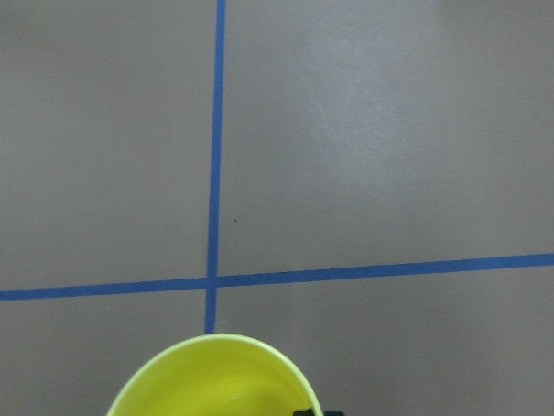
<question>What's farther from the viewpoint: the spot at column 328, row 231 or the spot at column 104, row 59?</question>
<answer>spot at column 104, row 59</answer>
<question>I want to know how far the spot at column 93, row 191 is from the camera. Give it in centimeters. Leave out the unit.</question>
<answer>43.5</answer>
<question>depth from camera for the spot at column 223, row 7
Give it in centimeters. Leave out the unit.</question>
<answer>47.9</answer>
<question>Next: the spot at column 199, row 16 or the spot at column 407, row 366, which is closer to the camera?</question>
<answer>spot at column 407, row 366</answer>
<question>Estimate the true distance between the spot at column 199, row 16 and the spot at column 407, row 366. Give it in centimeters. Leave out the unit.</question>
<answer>42.2</answer>
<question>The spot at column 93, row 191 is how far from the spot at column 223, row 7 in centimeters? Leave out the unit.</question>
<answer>24.9</answer>
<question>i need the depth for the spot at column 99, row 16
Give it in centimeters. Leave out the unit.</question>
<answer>50.4</answer>
